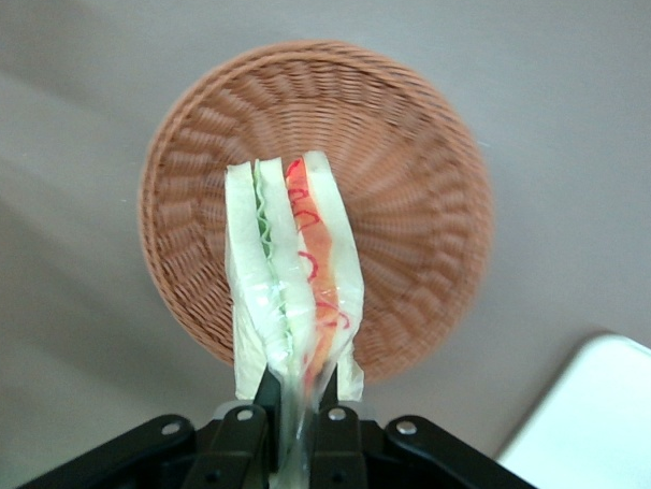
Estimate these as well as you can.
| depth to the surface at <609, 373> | 40.4 cm |
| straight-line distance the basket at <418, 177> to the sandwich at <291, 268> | 24.3 cm |
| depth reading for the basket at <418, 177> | 36.8 cm |
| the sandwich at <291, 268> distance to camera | 15.4 cm |
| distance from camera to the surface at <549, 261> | 38.7 cm |
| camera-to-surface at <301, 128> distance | 36.7 cm |
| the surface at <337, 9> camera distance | 35.2 cm |
